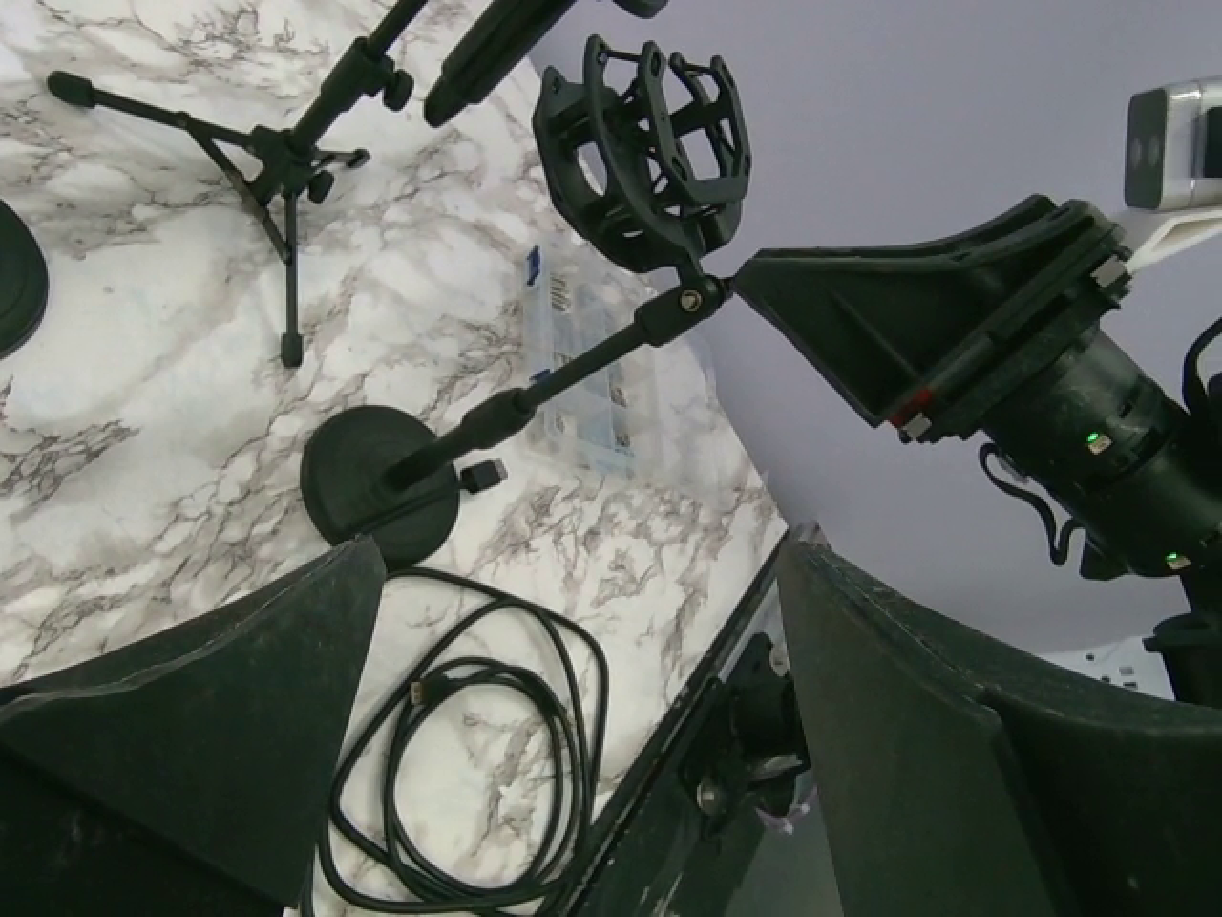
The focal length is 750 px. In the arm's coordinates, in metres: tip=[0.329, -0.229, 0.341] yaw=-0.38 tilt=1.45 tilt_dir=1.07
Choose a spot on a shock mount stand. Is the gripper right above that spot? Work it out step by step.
Shock mount stand: pixel (371, 459)
Going straight down, the gripper lands at: (118, 750)
Gap right in the picture ≈ 0.086 m
Gap up in the picture ≈ 0.185 m
Picture right, in the arm's axes = (cos(yaw), sin(yaw)) = (cos(-0.38), sin(-0.38)) = (0.929, -0.371)
Picture up, in the arm's axes = (-sin(yaw), cos(yaw)) = (0.371, 0.929)
Move = gap right × picture right + gap up × picture up = 0.086 × (0.929, -0.371) + 0.185 × (0.371, 0.929) = (0.149, 0.140) m
Target = tip + move = (0.329, -0.229) + (0.149, 0.140) = (0.478, -0.089) m
Length of the move = √(0.149² + 0.140²) = 0.204 m
Lined up (within 0.02 m)? 0.204 ≥ 0.02, so no
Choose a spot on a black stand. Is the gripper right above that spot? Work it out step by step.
Black stand: pixel (294, 170)
Going straight down, the gripper lands at: (118, 750)
Gap right in the picture ≈ -0.021 m (as if seen from straight overhead; perspective puts the point's pixel right of the landing spot)
Gap up in the picture ≈ 0.318 m
Picture right, in the arm's axes = (cos(yaw), sin(yaw)) = (cos(-0.38), sin(-0.38)) = (0.929, -0.371)
Picture up, in the arm's axes = (-sin(yaw), cos(yaw)) = (0.371, 0.929)
Move = gap right × picture right + gap up × picture up = -0.021 × (0.929, -0.371) + 0.318 × (0.371, 0.929) = (0.098, 0.303) m
Target = tip + move = (0.329, -0.229) + (0.098, 0.303) = (0.427, 0.074) m
Length of the move = √(0.098² + 0.303²) = 0.318 m
Lined up (within 0.02 m)? 0.318 ≥ 0.02, so no
